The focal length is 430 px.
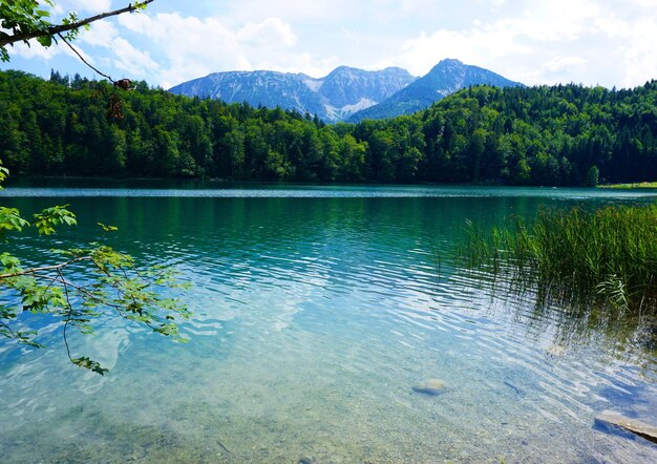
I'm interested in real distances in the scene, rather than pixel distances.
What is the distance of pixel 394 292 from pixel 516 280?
532 cm

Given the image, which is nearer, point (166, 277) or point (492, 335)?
point (166, 277)

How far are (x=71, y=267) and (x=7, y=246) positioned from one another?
7413 millimetres

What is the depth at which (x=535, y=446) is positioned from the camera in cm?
679

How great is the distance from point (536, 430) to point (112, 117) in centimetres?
767

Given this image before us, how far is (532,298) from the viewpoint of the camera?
601 inches

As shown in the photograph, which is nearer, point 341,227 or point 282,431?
point 282,431

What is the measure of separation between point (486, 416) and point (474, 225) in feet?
95.8

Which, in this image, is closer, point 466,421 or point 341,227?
point 466,421

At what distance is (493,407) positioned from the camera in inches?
314

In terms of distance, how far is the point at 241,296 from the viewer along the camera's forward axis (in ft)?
49.6

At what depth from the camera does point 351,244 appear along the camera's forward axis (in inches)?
1078

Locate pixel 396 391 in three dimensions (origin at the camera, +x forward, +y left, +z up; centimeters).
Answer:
(859, -134, -314)

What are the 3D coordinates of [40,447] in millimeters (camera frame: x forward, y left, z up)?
(6613, 4383, -3282)

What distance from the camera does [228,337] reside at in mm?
11344

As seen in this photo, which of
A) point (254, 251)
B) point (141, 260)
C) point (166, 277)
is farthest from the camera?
point (254, 251)

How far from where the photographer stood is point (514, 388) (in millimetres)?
8672

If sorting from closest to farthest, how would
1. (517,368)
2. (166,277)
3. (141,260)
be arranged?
(166,277) → (517,368) → (141,260)

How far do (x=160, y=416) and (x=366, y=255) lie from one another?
16948 mm

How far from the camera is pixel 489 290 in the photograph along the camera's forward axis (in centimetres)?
1641

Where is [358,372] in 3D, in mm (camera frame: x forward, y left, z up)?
(9461, -651, -3050)

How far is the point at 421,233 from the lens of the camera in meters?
32.0

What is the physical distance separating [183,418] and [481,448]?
194 inches
